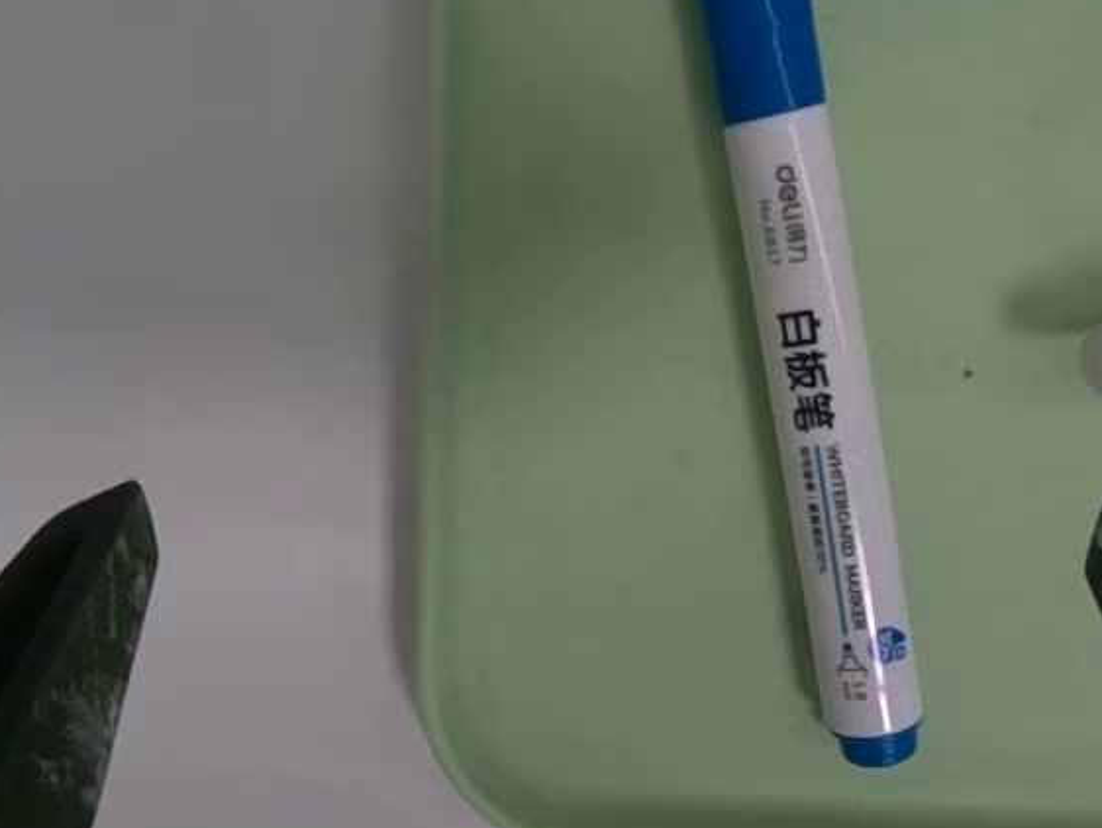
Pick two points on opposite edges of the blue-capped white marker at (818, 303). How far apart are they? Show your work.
True size: about 1.4 cm
Opposite edges: (758, 314), (855, 297)
Size in the image = sqrt((855 - 758)^2 + (314 - 297)^2) = 98 px
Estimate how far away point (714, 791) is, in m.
0.230
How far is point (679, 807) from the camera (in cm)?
23.1
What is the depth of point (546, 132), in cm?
19.8
